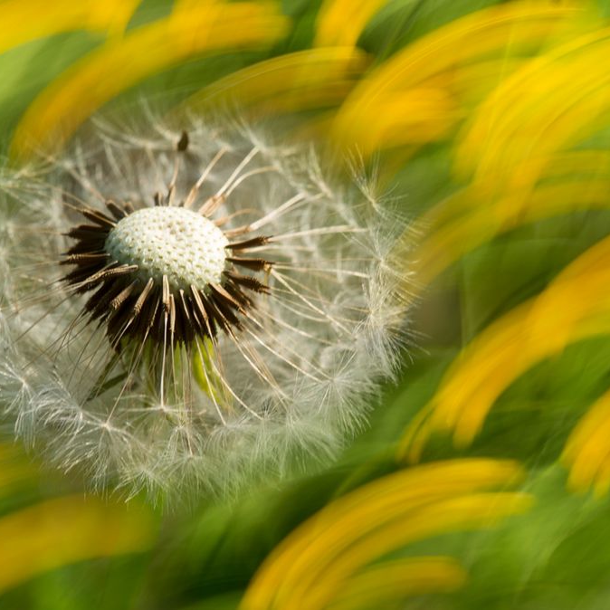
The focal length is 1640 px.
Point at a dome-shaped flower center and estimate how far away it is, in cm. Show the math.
Location: (170, 246)
Edge pixels: (109, 233), (225, 258)
Size in the image = √((225 - 109)² + (258 - 233)²) = 119 px
Physical size ≈ 1.1 cm
Distance from the camera = focal length × physical size / size in the image = 1640 × 1.1 / 119 = 15.2 cm
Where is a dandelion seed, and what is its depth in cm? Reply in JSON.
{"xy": [168, 304], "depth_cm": 14.9}
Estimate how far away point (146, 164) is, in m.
0.163
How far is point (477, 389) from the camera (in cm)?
16.1
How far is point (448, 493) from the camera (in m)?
0.160
